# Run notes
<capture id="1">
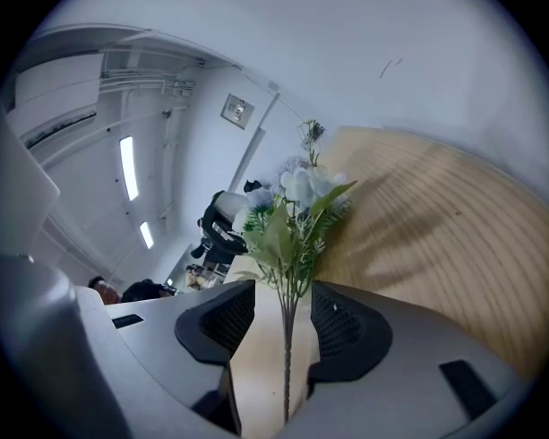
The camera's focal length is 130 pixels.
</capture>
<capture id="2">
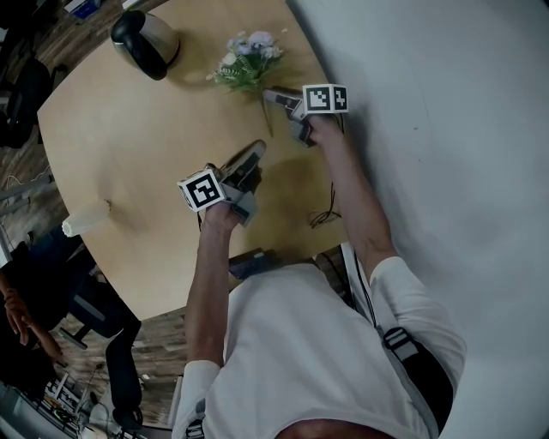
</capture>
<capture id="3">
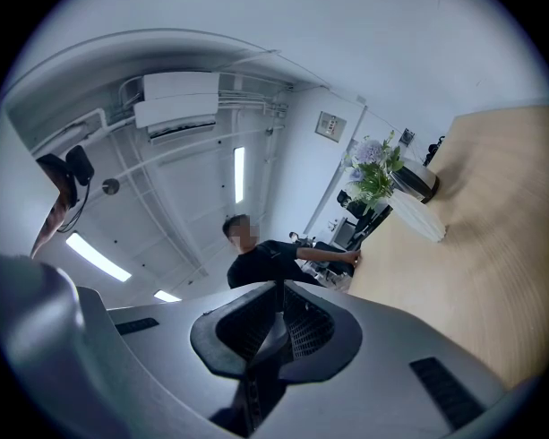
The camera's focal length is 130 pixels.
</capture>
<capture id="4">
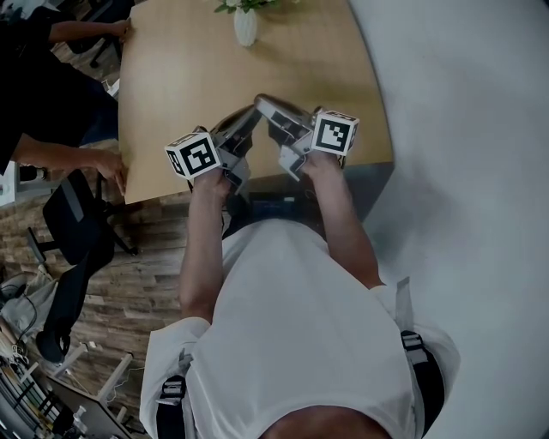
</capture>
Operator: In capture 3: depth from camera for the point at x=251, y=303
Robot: Close to 7.2 centimeters.
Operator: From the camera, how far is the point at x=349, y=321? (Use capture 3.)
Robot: 5.4 centimeters or so.
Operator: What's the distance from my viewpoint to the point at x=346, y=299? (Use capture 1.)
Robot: Somewhere near 6.8 centimeters.
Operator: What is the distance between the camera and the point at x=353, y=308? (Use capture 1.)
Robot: 5.9 centimeters.
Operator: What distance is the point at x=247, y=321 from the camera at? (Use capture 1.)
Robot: Roughly 8.7 centimeters.
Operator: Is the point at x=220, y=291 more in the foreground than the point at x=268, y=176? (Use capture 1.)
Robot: Yes.
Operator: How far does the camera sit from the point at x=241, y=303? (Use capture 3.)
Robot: Maybe 6.7 centimeters.
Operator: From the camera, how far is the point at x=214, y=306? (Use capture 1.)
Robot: I'd say 6.2 centimeters.
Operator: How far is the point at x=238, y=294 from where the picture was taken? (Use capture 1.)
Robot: Somewhere near 8.1 centimeters.
